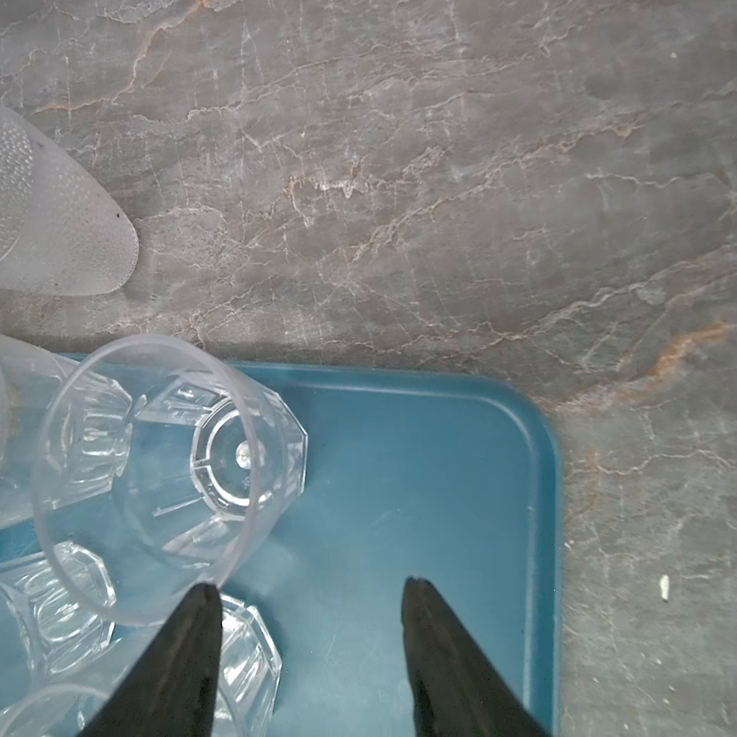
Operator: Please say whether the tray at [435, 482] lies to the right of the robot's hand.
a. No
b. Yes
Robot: b. Yes
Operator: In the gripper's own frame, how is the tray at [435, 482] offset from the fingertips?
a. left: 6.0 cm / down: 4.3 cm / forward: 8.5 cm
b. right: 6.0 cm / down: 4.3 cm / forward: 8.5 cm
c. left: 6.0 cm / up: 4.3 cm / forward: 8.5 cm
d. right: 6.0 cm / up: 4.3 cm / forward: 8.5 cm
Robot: b. right: 6.0 cm / down: 4.3 cm / forward: 8.5 cm
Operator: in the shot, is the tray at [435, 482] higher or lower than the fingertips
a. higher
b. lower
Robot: a. higher
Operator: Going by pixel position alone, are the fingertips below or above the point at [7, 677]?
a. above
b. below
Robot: a. above
